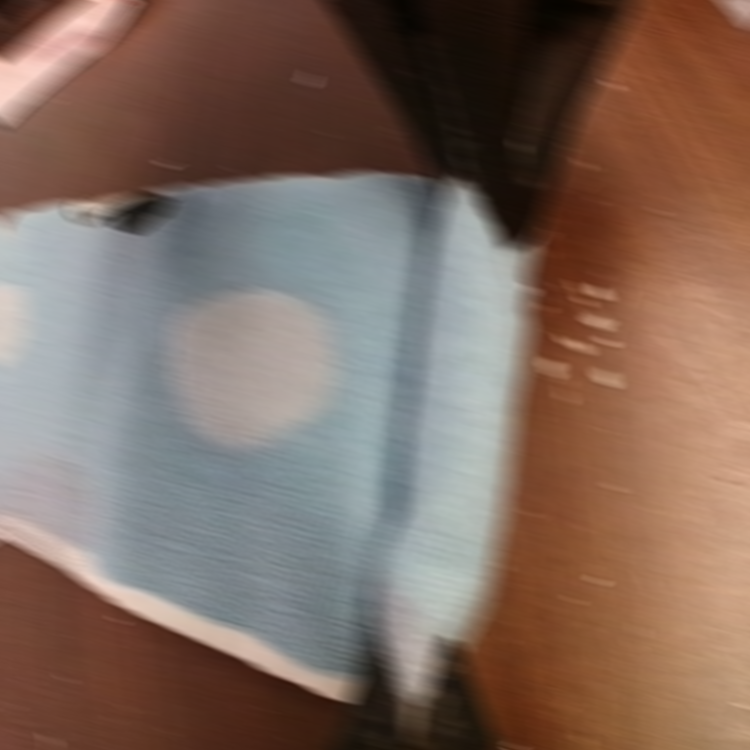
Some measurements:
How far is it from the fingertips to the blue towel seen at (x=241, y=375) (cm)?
8.0
